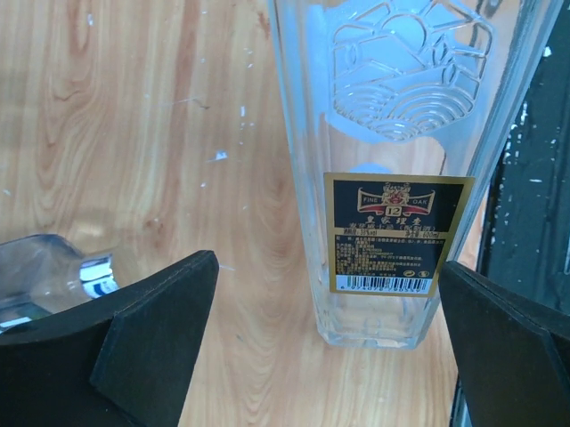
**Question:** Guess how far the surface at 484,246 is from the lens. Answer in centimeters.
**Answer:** Roughly 30 centimeters.

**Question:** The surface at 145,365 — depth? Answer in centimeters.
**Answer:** Roughly 10 centimeters.

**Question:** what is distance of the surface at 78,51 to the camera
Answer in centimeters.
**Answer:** Roughly 35 centimeters.

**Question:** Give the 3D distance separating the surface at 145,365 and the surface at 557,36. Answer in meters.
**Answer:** Roughly 0.37 meters.

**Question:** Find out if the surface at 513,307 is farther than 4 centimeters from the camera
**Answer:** Yes.

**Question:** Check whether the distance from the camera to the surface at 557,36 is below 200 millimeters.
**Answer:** No.

